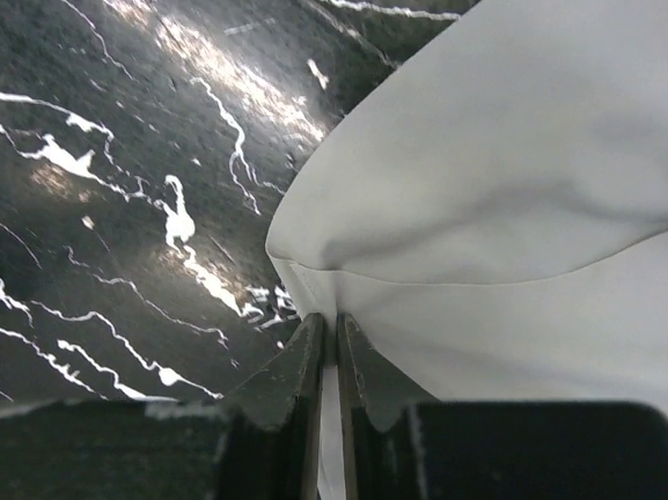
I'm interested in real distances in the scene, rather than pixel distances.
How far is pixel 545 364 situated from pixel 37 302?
175 mm

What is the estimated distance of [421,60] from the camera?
12.8 cm

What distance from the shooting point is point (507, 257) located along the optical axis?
14.1cm

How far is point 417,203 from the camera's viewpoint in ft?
0.45

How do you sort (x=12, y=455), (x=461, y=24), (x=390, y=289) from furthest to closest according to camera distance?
(x=390, y=289), (x=461, y=24), (x=12, y=455)

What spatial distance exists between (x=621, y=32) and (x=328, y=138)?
0.273 feet

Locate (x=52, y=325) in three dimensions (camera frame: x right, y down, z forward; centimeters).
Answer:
(-9.9, 2.7, 15.7)

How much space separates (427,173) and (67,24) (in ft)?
0.37

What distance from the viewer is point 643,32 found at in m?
0.12

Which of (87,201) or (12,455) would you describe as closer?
(12,455)

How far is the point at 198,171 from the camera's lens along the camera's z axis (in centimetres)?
14.0

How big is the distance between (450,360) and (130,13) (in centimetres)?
14.4

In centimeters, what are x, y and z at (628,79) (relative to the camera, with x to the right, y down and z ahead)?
(8.0, -4.7, 12.4)

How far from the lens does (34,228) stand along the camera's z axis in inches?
5.79

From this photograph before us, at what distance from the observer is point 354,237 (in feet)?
0.46

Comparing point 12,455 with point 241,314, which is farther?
point 241,314

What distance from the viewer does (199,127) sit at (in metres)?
0.14

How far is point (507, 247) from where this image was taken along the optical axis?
0.14 metres

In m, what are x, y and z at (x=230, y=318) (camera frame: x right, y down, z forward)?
(-0.035, 0.023, 0.153)

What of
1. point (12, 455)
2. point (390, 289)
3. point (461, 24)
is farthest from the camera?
point (390, 289)

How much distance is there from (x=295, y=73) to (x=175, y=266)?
0.236 ft
